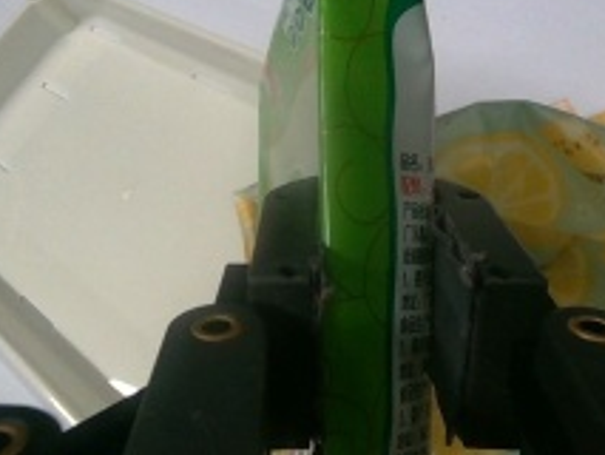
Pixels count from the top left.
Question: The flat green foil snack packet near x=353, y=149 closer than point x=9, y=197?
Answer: Yes.

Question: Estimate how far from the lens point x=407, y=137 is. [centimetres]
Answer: The depth is 9 cm.

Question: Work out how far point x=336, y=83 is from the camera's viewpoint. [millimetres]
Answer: Point x=336, y=83 sits about 84 mm away.

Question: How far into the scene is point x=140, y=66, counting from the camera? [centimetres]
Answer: The camera is 42 cm from point x=140, y=66.

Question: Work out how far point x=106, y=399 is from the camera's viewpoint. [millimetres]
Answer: Estimated at 327 mm.

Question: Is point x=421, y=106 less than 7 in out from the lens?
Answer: Yes.

